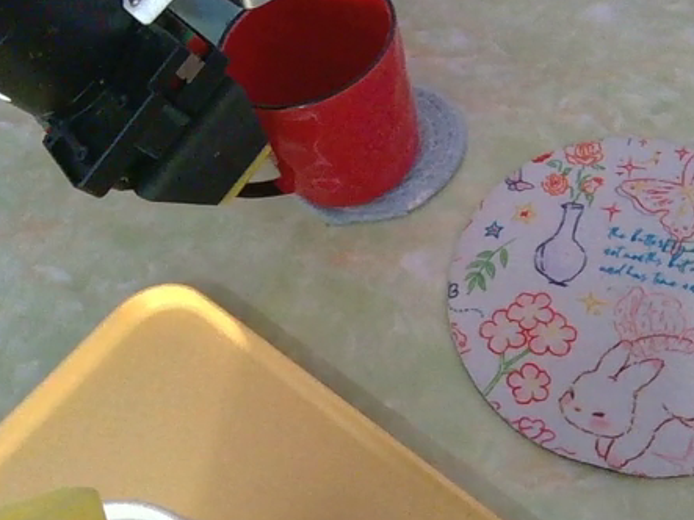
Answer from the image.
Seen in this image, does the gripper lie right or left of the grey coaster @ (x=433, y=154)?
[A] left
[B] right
[A]
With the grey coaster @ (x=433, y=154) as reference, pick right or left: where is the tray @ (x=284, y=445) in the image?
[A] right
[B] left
[B]
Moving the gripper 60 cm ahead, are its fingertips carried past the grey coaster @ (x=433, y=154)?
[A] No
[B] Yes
[B]
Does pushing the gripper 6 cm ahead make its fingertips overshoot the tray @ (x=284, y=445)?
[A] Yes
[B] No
[B]
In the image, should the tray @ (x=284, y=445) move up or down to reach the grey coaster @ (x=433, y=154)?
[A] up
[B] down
[A]
